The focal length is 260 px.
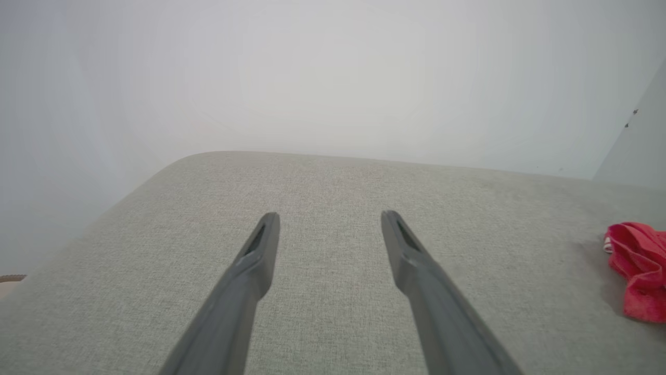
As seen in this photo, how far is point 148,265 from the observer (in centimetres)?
26.1

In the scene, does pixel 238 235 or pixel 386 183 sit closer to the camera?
pixel 238 235

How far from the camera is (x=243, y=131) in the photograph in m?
0.68

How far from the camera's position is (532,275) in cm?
25.3

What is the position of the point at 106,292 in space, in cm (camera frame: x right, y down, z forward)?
(-20.8, 10.6, 23.4)

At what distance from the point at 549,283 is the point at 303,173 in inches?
13.34

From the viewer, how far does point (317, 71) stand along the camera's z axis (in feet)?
1.93

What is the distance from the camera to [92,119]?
68.2 centimetres

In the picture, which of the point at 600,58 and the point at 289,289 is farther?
the point at 600,58

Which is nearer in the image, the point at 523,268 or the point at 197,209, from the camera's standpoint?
the point at 523,268

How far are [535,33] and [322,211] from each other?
1.951 ft

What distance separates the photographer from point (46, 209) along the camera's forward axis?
0.70 meters

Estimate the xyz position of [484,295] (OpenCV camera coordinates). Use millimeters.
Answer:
(142, 106, 233)

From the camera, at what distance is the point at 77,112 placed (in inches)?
26.51

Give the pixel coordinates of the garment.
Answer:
(637, 268)

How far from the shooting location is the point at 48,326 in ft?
0.68

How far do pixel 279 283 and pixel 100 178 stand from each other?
843 millimetres

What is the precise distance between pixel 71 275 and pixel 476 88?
0.76 m
